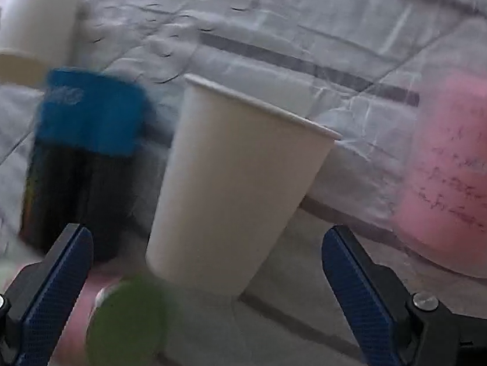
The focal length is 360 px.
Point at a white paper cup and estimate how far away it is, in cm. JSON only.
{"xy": [246, 160], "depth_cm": 13.4}
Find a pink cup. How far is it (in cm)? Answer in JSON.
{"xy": [485, 144], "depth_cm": 9.4}
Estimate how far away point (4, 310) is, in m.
0.070
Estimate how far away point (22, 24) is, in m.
0.228
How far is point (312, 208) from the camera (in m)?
0.173
